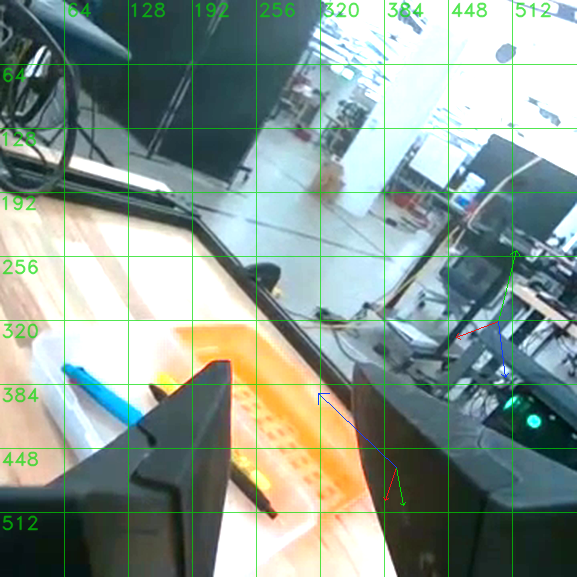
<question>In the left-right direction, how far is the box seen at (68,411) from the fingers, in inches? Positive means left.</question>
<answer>+5.0</answer>
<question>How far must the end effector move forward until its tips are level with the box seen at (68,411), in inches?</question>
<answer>7.8</answer>
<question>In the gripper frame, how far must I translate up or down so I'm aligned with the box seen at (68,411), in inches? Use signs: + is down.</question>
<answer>+5.5</answer>
